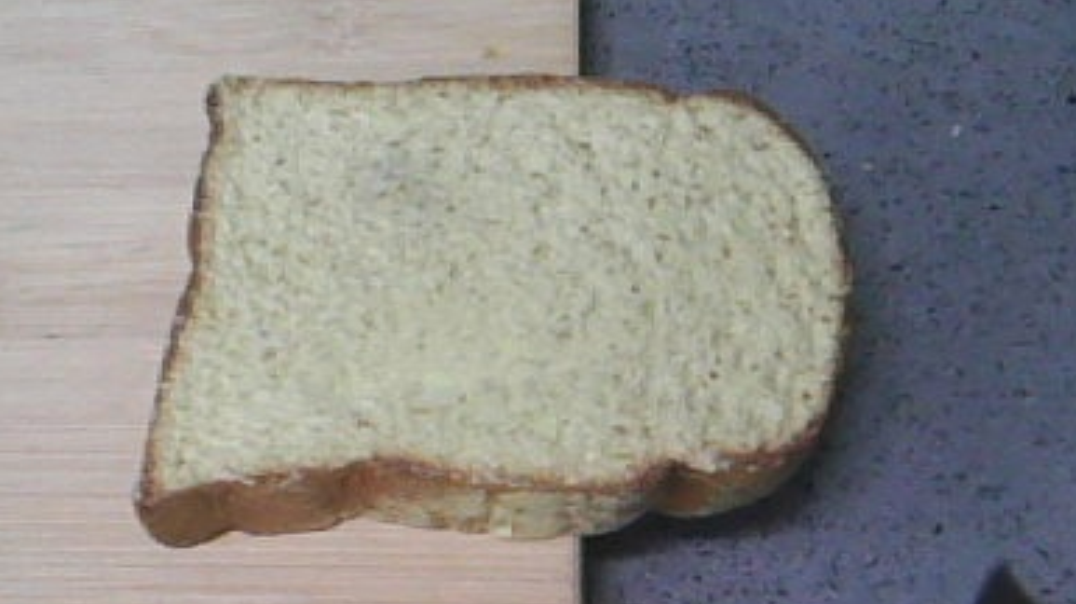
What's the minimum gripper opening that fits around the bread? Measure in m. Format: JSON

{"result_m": 0.137}

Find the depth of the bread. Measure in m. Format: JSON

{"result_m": 0.285}

